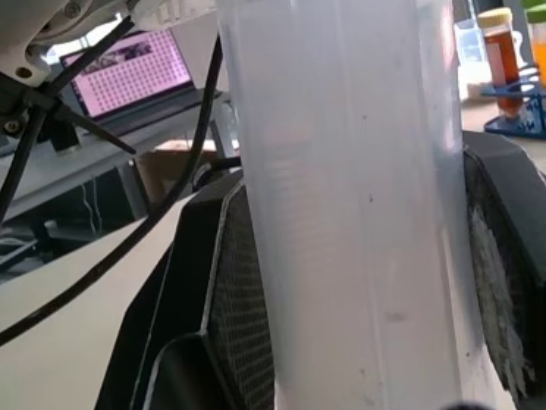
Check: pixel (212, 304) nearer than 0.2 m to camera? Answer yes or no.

Yes.

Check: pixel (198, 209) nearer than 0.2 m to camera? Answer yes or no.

Yes.

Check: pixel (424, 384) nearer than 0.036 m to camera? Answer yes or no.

No.

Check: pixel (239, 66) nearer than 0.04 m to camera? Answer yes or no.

No.

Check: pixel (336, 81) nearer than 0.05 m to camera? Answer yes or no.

No.

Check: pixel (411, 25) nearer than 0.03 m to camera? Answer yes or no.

No.

